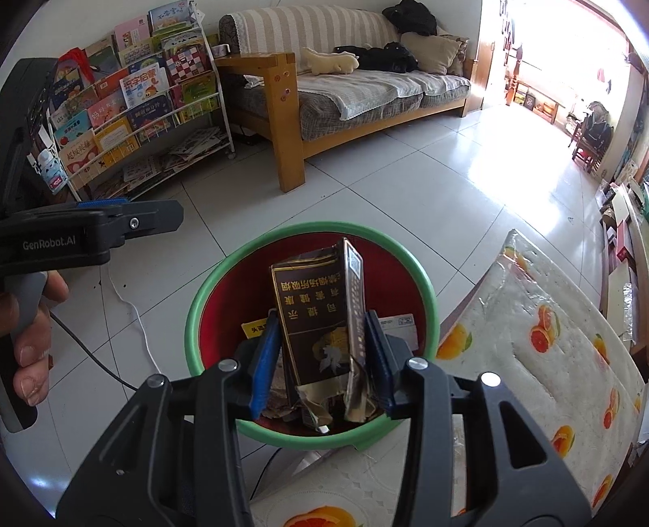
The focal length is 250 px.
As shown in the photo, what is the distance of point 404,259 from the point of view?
9.91 inches

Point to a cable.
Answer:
(93,357)

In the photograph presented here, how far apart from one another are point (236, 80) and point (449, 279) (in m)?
1.38

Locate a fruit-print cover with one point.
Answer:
(547,345)

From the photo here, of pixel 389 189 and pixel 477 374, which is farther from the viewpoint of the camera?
pixel 389 189

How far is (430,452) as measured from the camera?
41mm

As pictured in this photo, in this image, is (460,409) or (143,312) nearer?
(460,409)

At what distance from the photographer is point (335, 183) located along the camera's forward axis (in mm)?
1099

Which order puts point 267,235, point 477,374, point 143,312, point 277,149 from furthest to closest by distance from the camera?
1. point 277,149
2. point 143,312
3. point 267,235
4. point 477,374

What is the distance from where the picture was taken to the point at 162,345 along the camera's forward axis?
25.68 inches

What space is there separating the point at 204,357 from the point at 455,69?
231.2cm

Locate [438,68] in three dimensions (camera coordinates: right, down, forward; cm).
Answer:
(85.4, -137.3, 131.9)

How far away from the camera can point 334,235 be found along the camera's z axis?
0.977 feet

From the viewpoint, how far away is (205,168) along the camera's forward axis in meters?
1.24

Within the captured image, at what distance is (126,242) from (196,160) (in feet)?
1.82

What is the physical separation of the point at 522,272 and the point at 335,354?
0.33 m

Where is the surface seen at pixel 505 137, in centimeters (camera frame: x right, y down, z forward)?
(163.7, -104.8, 160.7)

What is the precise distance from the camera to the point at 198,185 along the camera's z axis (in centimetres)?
114.3

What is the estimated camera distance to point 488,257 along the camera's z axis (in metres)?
0.83

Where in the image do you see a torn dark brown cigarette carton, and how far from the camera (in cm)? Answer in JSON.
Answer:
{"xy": [316, 320], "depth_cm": 11.5}
